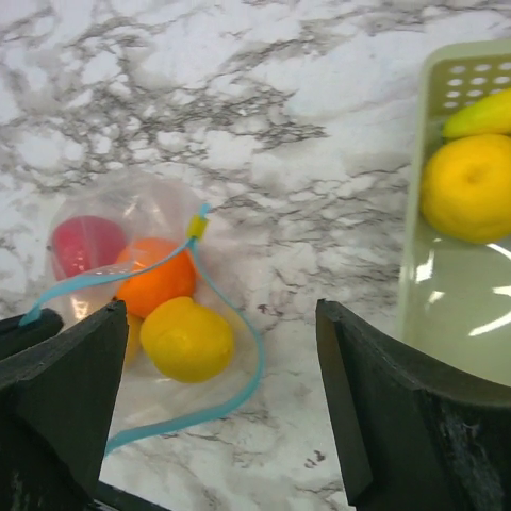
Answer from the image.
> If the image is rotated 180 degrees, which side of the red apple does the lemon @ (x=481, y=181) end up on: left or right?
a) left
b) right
a
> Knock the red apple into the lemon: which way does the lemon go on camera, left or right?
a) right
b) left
a
